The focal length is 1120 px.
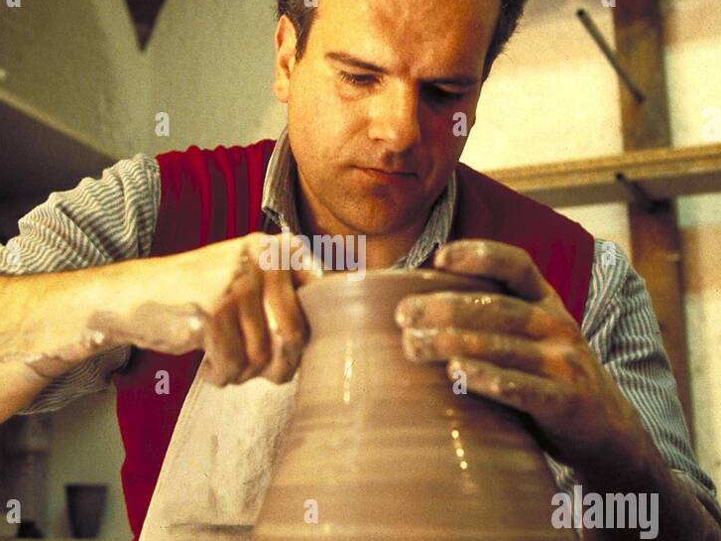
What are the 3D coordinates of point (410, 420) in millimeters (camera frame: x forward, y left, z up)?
(666, -29, -89)

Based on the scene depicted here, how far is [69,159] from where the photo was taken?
3.02 metres

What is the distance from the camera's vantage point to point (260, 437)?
3.55 ft

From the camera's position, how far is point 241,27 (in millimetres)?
3529

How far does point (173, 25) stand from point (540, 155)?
134 cm

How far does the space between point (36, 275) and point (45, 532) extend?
7.51 feet

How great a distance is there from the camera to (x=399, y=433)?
66 centimetres

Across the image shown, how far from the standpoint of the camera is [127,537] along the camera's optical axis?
3.19 m

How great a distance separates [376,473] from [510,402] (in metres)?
0.10

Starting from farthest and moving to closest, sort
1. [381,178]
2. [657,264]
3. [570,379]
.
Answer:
1. [657,264]
2. [381,178]
3. [570,379]

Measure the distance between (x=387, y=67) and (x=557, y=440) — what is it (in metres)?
0.56

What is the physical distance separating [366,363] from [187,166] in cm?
80

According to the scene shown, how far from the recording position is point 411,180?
4.27 feet

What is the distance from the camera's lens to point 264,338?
78cm

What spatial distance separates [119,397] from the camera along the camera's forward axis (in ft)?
4.51

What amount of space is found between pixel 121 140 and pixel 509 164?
1287 millimetres

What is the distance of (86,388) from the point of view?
132 cm

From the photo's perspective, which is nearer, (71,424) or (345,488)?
(345,488)

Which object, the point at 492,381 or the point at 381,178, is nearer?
the point at 492,381

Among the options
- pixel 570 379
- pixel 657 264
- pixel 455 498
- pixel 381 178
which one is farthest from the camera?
pixel 657 264

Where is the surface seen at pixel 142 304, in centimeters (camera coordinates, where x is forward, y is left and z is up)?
(84, 16, -3)

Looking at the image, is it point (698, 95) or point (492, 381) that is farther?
point (698, 95)

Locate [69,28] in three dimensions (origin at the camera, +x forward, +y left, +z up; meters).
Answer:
(3.43, 0.89, 0.74)
